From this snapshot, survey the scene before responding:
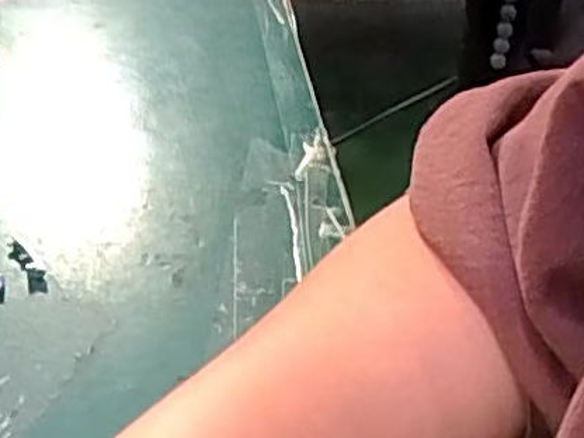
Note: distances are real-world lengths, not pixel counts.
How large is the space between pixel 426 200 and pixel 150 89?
252mm

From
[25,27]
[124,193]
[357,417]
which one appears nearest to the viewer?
[357,417]

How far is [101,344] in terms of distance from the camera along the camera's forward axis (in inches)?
14.20

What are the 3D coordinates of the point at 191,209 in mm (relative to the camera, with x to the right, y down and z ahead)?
(-50, -5, 435)

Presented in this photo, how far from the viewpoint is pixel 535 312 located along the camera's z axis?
269 millimetres

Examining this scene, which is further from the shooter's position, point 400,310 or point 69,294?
point 69,294

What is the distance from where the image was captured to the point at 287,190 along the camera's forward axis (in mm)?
451

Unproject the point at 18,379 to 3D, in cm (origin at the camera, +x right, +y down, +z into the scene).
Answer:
(-10.8, 6.4, 34.5)

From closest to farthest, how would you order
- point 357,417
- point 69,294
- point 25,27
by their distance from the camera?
point 357,417, point 69,294, point 25,27

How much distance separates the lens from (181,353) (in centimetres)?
36.1

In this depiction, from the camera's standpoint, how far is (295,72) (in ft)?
1.79

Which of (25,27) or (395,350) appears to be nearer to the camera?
(395,350)

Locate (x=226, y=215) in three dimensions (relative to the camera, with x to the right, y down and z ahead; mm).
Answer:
(-32, -2, 431)

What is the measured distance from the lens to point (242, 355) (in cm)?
26.8

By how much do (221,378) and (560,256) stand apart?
0.10 m

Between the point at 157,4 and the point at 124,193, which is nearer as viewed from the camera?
the point at 124,193

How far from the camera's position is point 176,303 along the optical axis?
38.5cm

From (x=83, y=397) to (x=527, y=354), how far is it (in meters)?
0.17

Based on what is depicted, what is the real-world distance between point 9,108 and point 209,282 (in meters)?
0.19

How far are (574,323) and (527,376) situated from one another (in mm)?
27

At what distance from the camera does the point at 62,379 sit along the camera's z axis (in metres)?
0.35

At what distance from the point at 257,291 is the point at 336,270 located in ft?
0.30

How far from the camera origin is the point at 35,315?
14.70 inches
